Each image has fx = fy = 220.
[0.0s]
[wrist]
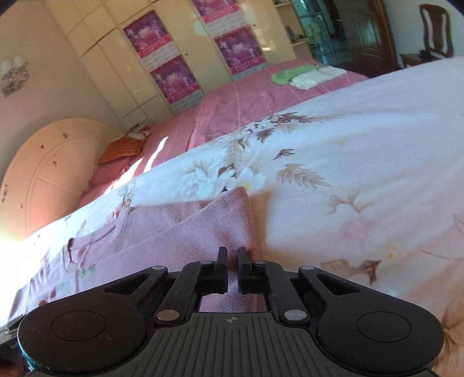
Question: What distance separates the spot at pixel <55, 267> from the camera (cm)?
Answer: 29.5

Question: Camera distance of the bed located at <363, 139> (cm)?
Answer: 18.0

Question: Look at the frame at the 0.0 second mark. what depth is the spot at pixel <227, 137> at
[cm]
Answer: 29.8

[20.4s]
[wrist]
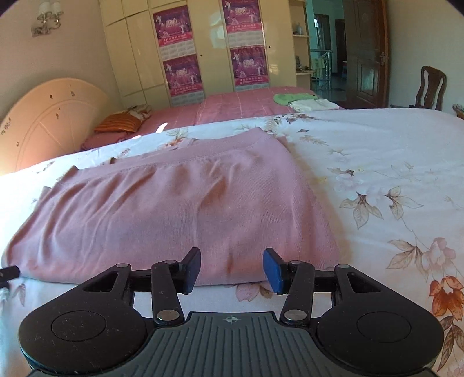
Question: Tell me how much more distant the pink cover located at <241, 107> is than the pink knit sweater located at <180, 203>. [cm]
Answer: 115.6

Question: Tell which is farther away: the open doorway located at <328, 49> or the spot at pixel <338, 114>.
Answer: open doorway located at <328, 49>

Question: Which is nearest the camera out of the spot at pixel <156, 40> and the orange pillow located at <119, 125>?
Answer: orange pillow located at <119, 125>

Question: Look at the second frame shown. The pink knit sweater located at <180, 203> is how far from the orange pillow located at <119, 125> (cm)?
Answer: 167.8

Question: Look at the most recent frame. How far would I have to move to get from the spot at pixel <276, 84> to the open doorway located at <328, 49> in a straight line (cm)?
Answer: 333.7

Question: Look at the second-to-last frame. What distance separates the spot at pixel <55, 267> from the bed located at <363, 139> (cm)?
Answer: 51.7

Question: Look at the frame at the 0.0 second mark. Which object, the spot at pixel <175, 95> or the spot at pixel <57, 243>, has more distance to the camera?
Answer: spot at pixel <175, 95>

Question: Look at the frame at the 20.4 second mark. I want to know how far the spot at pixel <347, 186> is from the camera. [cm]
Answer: 25.3

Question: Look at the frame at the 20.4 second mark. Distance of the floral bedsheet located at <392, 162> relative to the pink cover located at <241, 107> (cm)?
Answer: 130.2

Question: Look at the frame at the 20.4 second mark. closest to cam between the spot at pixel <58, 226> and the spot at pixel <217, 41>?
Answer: spot at pixel <58, 226>

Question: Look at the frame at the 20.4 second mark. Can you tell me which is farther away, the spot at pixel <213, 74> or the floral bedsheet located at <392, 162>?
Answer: spot at pixel <213, 74>

